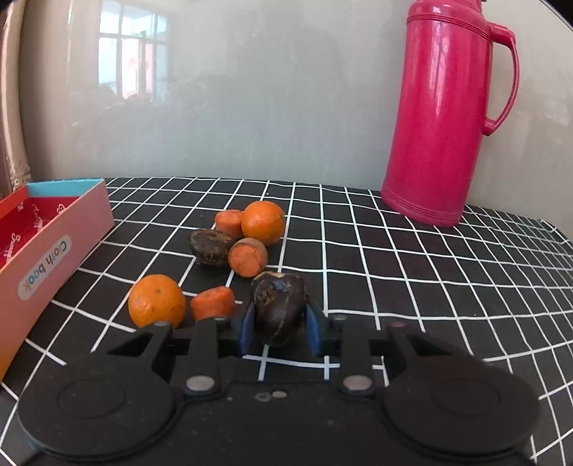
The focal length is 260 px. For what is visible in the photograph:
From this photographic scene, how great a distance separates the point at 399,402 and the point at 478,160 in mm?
510

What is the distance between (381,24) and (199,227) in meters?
0.402

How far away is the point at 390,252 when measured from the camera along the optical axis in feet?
0.862

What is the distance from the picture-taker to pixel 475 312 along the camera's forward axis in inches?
7.46

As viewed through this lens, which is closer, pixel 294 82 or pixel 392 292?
pixel 392 292

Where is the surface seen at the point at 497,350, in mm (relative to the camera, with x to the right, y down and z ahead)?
(180, 89, 152)

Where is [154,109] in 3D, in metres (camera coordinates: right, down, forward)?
(-0.220, -0.234, 0.385)

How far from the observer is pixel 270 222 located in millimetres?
238

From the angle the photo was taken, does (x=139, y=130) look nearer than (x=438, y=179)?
No

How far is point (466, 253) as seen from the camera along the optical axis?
269mm

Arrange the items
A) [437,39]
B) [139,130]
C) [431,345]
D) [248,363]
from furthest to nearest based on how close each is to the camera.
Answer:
[139,130], [437,39], [248,363], [431,345]

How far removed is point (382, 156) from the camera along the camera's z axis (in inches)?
15.75

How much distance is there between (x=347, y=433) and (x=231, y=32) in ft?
1.520

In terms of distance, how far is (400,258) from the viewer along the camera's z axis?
254mm

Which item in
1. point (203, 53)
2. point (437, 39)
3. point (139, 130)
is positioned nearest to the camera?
point (437, 39)

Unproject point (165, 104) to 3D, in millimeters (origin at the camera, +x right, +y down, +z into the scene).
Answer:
(-197, -237, 381)

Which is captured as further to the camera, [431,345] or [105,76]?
[105,76]

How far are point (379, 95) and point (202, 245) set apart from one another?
0.348 metres

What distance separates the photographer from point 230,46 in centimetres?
32.6

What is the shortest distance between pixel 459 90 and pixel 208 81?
367 mm

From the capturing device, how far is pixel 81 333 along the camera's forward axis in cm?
14.9

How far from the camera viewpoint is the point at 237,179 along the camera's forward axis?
40.3 cm

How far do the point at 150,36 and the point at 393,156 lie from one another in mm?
449
